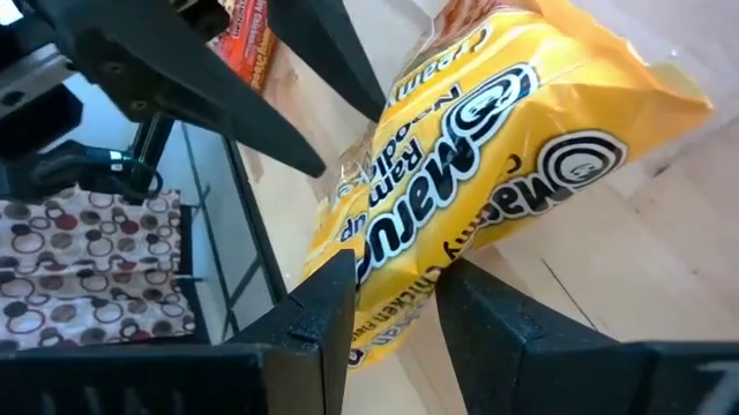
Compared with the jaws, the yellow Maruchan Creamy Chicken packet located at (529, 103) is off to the right.
